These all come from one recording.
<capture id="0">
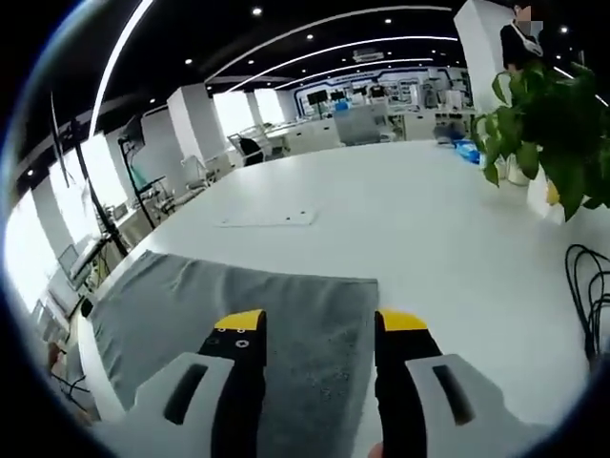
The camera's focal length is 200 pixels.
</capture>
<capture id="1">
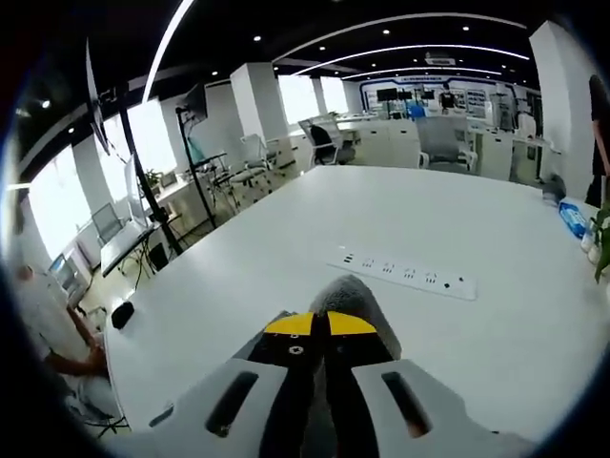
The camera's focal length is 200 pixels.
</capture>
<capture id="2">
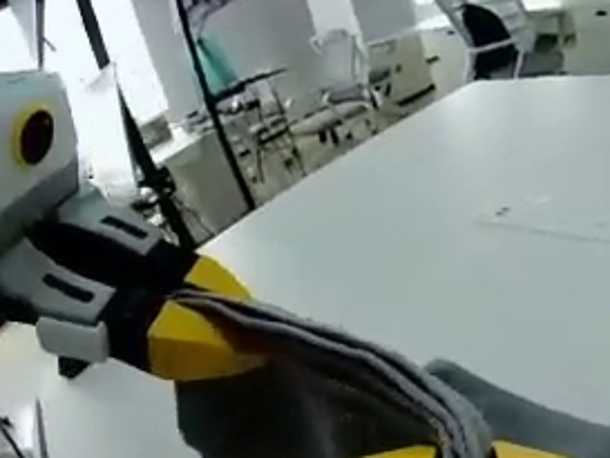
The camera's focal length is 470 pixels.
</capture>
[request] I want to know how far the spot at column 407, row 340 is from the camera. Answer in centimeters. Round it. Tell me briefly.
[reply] It's roughly 39cm from the lens.
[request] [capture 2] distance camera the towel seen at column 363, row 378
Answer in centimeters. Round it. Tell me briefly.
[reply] The depth is 15cm.
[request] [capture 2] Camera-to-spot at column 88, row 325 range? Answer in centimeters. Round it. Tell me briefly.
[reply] Estimated at 17cm.
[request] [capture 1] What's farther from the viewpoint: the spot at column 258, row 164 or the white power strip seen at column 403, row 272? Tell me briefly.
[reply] Farther: the spot at column 258, row 164
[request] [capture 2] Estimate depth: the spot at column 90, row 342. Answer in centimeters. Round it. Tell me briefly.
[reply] 17cm from the camera.
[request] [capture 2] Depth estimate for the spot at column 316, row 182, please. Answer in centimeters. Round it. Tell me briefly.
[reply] Its depth is about 88cm.
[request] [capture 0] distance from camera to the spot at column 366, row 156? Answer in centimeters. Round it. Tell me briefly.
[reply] That's 67cm.
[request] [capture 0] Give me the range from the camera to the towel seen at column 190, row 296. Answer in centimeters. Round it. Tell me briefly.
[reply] Its depth is about 28cm.
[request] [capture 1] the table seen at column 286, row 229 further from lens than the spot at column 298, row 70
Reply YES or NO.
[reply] NO.
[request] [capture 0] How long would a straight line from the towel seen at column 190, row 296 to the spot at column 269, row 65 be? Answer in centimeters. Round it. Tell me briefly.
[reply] 600cm
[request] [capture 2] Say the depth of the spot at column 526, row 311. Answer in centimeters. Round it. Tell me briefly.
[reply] It's about 35cm away.
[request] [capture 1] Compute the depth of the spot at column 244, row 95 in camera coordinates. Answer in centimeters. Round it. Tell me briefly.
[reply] I'd say 354cm.
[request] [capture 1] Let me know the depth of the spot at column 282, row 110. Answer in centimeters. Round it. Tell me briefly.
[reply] Approximately 410cm.
